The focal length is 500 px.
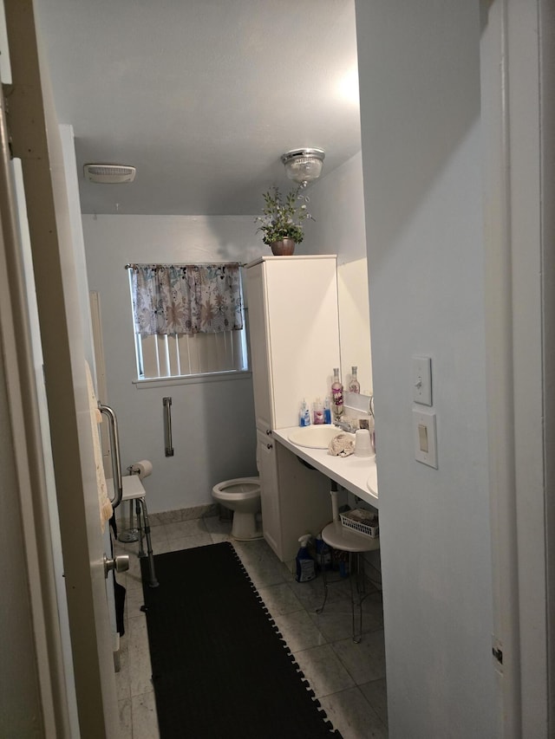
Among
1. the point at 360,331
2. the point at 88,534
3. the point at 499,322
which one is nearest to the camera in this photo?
the point at 88,534

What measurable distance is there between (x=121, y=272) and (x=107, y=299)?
0.75 ft

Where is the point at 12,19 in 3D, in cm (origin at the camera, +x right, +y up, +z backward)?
(-29, 39, -56)

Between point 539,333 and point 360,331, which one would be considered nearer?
point 539,333

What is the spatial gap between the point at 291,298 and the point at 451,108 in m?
2.06

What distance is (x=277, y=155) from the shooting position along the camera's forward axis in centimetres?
268

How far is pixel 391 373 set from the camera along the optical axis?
134 centimetres

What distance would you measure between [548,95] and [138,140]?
2.04 m

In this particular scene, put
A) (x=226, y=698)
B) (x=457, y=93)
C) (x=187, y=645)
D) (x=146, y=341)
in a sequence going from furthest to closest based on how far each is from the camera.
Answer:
(x=146, y=341)
(x=187, y=645)
(x=226, y=698)
(x=457, y=93)

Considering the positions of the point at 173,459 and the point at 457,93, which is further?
the point at 173,459

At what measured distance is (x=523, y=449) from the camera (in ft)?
2.66

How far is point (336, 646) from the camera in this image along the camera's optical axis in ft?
7.73

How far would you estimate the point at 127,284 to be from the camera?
378 centimetres

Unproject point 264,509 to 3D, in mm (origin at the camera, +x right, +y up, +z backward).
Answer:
(-84, -944, -3387)

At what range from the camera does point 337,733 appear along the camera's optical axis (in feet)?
6.06

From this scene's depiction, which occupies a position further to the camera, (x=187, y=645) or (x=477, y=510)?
(x=187, y=645)

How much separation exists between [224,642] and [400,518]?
60.4 inches

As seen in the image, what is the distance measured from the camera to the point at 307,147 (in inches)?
102

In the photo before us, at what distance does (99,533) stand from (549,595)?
32.2 inches

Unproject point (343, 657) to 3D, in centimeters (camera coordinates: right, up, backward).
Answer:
(30, -130, -228)

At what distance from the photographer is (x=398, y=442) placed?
1333 millimetres

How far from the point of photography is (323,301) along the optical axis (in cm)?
313

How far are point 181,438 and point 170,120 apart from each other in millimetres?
2467
